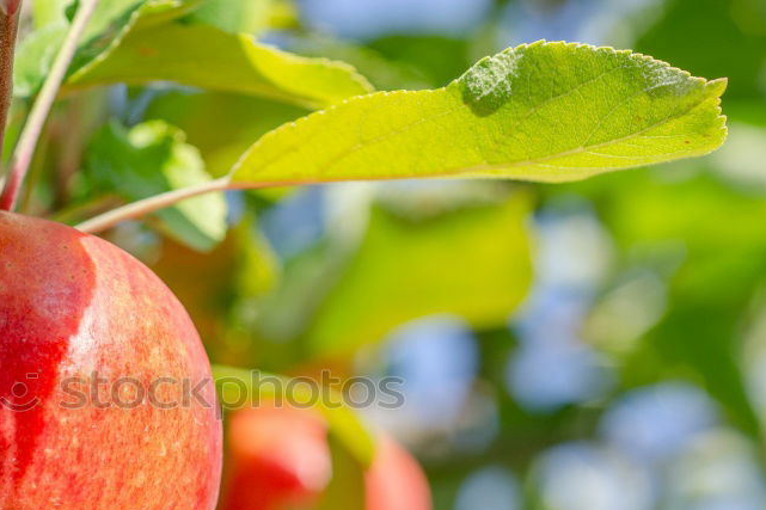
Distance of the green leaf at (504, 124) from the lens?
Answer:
11.3 inches.
